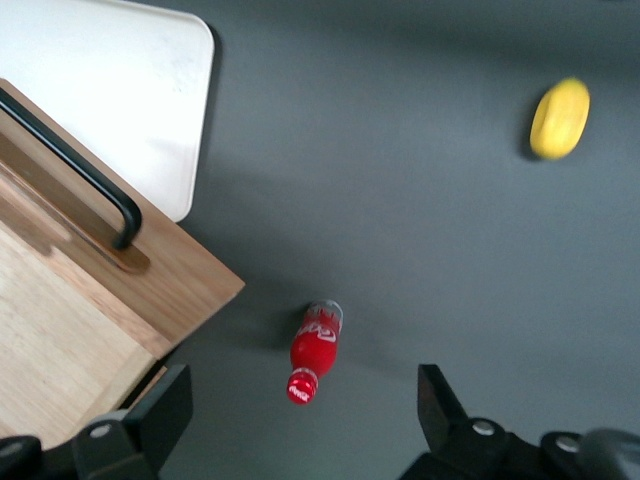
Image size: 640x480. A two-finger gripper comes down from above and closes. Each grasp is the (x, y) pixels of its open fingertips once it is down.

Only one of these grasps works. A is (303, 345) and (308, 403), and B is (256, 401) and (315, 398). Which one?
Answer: A

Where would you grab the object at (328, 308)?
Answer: [[282, 363], [330, 375]]

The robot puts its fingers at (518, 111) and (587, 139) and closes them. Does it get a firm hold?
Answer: Yes

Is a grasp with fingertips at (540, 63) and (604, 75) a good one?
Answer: No

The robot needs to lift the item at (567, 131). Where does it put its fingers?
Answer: [[524, 110], [587, 126]]

